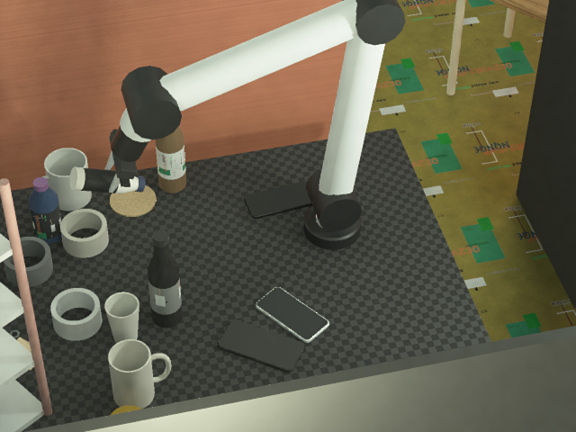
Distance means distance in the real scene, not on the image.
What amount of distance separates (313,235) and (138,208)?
38.6cm

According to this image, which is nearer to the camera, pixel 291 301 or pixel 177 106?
pixel 177 106

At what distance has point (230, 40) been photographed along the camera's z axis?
3.205m

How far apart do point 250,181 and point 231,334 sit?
0.439 m

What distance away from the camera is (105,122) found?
10.782 ft

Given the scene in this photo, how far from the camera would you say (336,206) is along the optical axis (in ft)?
9.240

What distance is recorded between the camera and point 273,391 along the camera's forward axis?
201.3cm

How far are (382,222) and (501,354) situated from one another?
90.9 centimetres

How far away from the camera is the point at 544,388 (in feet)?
7.099

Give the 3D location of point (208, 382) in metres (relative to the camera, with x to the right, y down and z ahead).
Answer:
(-0.151, 0.315, 2.655)

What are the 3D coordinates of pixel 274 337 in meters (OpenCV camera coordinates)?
(-0.027, 0.236, 2.723)

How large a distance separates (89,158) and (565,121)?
1.315 meters

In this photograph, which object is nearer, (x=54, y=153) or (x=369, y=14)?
(x=369, y=14)

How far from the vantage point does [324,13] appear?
2.514m

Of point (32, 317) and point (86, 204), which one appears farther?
point (86, 204)

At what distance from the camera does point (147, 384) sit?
2.575 m

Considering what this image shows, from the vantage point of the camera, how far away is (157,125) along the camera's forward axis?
247.9 centimetres
